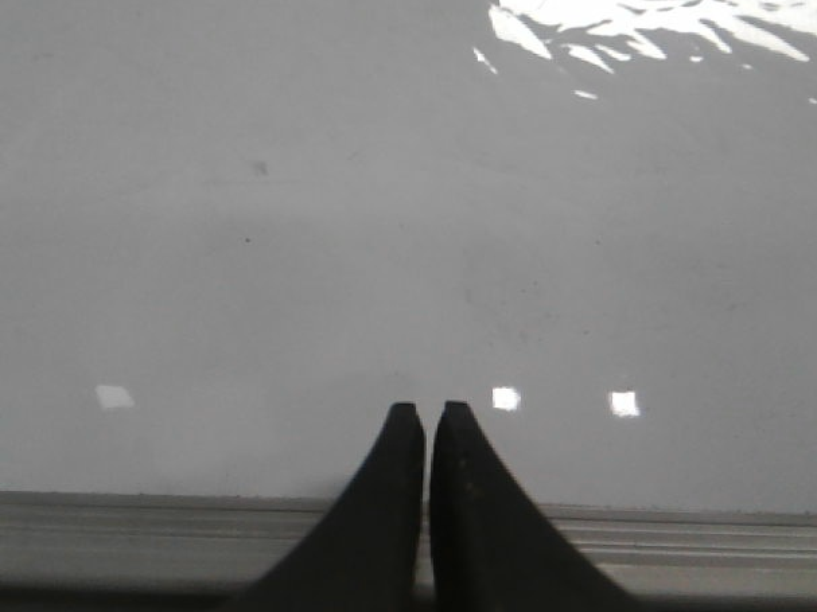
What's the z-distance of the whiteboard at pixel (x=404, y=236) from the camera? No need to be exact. 157 mm
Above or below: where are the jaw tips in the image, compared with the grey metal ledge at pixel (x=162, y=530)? above
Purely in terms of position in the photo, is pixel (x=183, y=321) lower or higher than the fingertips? higher
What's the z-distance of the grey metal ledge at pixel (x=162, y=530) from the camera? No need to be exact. 143 mm
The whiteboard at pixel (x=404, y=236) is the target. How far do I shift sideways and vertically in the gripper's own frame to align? 5 mm left, 23 mm up
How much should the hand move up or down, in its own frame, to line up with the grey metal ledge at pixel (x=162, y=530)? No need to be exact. 32 mm down
